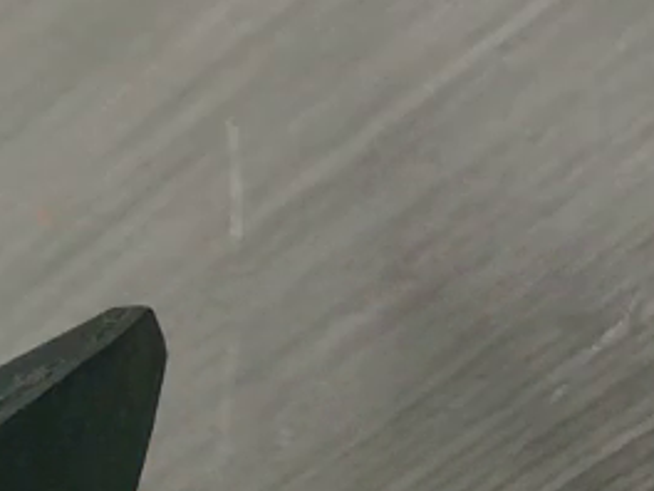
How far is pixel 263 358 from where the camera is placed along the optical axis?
0.25m

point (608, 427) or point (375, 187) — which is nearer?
point (608, 427)

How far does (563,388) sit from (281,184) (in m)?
0.08

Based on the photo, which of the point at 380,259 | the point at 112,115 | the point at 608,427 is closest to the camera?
the point at 608,427

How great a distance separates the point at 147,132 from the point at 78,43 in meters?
0.03

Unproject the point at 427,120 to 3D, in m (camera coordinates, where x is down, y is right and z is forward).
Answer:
(-0.029, 0.024, 0.248)

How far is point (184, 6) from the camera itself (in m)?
0.28

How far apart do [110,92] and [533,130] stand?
0.364 ft

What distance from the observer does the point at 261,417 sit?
0.25 metres

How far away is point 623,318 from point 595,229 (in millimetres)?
20

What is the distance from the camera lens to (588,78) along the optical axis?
235 millimetres

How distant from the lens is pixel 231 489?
0.25m

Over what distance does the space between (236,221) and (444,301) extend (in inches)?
2.20

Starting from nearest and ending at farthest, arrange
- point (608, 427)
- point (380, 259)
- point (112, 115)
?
point (608, 427) < point (380, 259) < point (112, 115)

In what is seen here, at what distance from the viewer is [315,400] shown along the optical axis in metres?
0.25

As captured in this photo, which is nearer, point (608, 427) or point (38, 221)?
point (608, 427)

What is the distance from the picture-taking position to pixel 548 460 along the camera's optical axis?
8.84 inches

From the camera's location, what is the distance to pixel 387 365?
9.53 inches

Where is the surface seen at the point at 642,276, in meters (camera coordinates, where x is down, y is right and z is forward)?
(0.007, 0.068, 0.223)

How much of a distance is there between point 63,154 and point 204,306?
0.06 meters

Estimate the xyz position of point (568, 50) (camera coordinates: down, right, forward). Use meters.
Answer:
(-0.044, 0.055, 0.238)

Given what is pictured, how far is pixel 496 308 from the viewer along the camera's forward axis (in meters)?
0.23

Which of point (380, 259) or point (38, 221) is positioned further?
point (38, 221)
